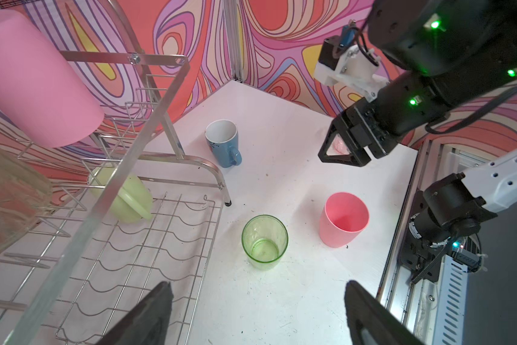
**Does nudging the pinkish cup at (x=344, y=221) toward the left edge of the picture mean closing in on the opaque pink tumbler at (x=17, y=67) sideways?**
yes

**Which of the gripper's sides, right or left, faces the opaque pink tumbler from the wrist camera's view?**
left

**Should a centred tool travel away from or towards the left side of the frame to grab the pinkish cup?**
away from

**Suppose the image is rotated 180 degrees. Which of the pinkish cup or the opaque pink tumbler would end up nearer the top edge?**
the pinkish cup

